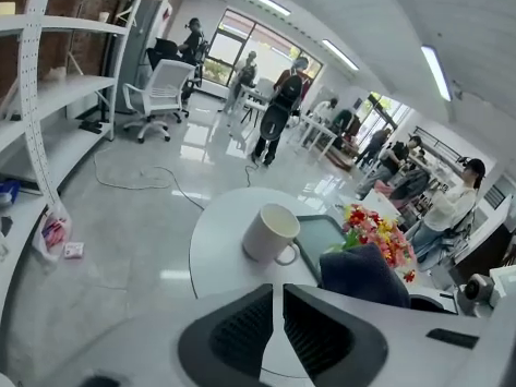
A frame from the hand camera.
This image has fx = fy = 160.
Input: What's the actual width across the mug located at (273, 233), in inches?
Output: About 3.8 inches across.
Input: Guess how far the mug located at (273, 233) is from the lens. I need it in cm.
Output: It's 26.9 centimetres away.
